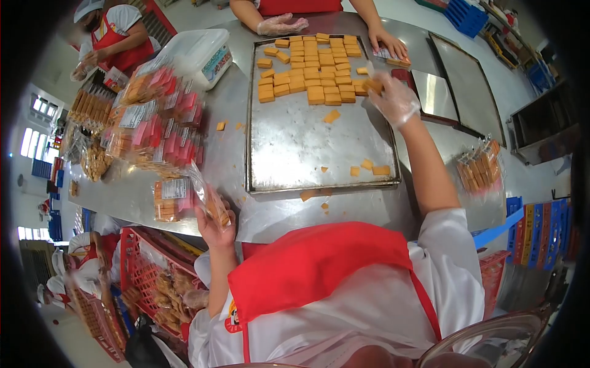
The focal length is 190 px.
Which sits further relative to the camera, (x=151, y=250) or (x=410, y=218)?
(x=151, y=250)

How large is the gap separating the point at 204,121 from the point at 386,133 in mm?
457

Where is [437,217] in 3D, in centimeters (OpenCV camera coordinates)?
(24.9, 5.7, 26.7)

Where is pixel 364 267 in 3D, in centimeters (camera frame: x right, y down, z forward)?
(7.9, 9.8, 20.2)

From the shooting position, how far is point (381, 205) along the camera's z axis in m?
0.385

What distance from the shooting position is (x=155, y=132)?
0.266 m

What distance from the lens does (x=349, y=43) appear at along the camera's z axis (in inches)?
15.98

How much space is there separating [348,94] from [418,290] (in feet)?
1.323

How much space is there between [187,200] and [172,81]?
27.8cm

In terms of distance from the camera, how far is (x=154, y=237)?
101.3 centimetres

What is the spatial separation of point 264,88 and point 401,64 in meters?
0.400

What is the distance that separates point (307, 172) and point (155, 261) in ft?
3.982

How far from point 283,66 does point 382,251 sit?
472 millimetres

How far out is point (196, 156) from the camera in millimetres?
396

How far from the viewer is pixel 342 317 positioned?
163 millimetres

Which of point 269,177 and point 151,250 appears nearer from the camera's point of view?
point 269,177

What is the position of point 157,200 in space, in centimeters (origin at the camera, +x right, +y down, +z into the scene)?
(-36.0, 3.7, 37.9)

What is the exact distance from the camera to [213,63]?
379 mm

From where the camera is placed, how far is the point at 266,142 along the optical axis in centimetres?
39.3

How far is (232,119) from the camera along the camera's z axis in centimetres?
43.3
